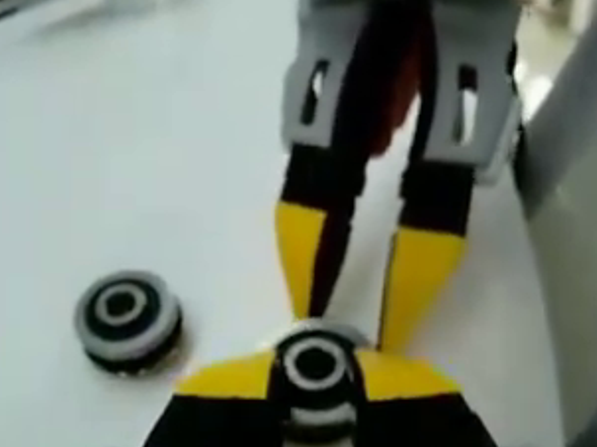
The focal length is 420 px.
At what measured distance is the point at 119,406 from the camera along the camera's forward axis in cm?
13.5

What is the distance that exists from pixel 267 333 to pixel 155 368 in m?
0.046

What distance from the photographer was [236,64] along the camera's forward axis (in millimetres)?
403

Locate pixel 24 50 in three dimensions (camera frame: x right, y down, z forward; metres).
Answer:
(-0.447, -0.260, 0.531)

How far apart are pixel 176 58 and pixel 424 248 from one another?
394 millimetres

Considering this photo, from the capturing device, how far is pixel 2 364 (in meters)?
0.141

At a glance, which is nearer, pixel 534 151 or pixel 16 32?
pixel 534 151

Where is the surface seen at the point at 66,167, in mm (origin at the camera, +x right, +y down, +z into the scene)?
(-161, -34, 258)

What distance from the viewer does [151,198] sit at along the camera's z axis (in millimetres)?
230

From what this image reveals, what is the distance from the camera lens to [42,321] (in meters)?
0.161

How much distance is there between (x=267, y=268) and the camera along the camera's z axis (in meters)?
0.190

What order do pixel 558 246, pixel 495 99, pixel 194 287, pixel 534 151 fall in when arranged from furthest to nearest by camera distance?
1. pixel 534 151
2. pixel 558 246
3. pixel 194 287
4. pixel 495 99

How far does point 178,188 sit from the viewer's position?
0.778ft

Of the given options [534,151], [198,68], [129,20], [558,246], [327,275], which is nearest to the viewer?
[327,275]

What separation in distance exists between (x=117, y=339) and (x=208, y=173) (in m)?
0.134

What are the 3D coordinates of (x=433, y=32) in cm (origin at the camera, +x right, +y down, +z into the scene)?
(4.5, -6.2, 12.3)

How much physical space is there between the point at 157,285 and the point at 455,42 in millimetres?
139

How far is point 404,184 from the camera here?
0.129m

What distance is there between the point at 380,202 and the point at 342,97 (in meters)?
0.092

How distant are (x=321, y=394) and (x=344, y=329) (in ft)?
0.089

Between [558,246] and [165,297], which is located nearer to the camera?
[165,297]

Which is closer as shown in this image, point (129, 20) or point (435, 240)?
point (435, 240)

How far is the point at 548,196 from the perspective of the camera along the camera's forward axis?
0.741ft
